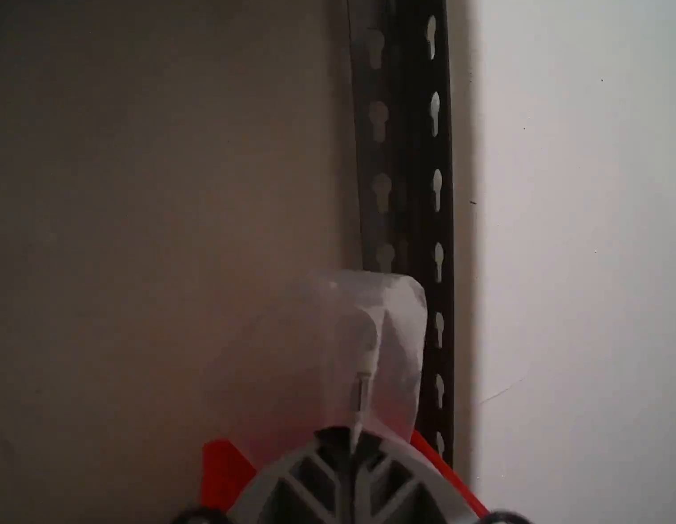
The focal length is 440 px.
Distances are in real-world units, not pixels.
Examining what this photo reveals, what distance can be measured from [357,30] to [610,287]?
0.881ft

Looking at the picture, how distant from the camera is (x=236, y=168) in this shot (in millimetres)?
233

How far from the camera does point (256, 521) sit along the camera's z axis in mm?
76

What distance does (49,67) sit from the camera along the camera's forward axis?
20.0cm

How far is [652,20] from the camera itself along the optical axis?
1.019 ft

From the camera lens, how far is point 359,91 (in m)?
0.24

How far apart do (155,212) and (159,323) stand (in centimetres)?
5.8

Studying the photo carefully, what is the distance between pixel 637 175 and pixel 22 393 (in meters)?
0.44

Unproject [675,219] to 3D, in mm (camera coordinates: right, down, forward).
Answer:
(291, -43, 343)

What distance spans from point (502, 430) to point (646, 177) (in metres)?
0.23

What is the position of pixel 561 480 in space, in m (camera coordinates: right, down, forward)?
(0.199, 0.190, 0.342)

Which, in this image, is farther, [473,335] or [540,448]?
[540,448]

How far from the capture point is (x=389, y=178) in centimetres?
24.4

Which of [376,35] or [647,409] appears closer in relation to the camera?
[376,35]

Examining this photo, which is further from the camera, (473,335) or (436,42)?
(473,335)

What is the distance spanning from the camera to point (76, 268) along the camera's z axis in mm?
215

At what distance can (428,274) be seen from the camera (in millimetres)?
239
